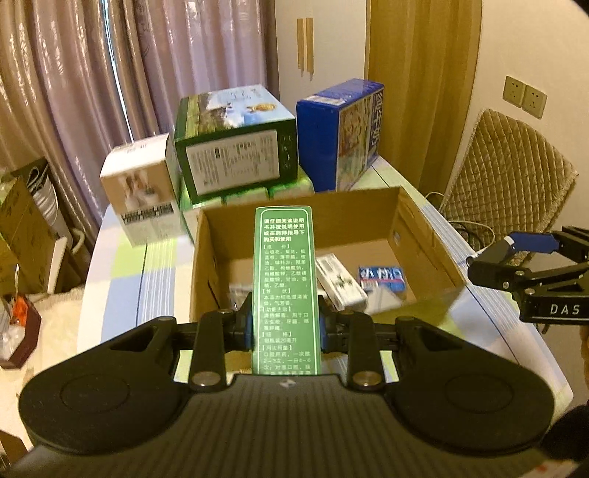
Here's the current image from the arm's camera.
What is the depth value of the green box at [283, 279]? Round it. Around 0.13 m.
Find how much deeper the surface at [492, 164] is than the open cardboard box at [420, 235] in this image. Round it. Around 0.34 m.
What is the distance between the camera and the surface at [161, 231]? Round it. Around 0.53 m.
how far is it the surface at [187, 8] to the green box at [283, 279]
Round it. Around 1.40 m.
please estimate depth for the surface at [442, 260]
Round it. Around 0.34 m.
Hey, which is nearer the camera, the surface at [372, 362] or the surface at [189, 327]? The surface at [372, 362].
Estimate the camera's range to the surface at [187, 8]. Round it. Around 0.90 m.
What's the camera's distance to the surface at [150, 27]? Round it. Around 0.90 m.
